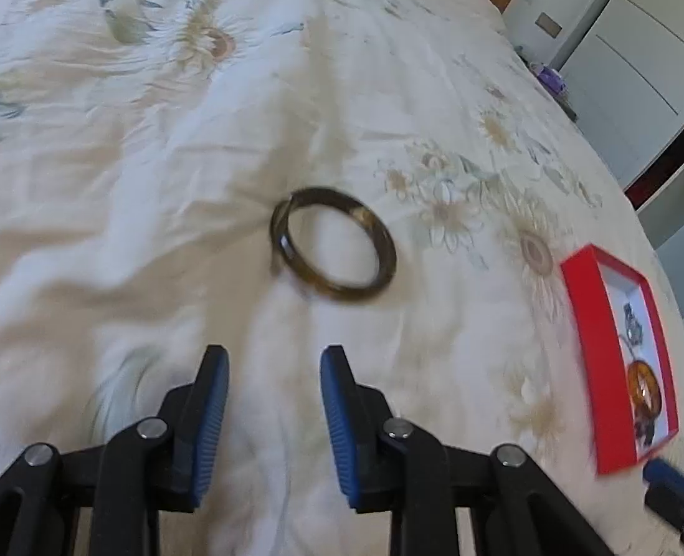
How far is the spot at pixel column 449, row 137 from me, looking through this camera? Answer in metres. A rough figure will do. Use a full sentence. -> The z-distance from the camera to the spot at pixel column 449, row 137 is 0.36 metres.
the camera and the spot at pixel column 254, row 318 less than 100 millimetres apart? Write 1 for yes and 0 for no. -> 0
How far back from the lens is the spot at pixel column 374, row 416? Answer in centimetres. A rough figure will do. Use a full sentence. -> In camera coordinates, the spot at pixel column 374, row 416 has a depth of 9 centimetres.
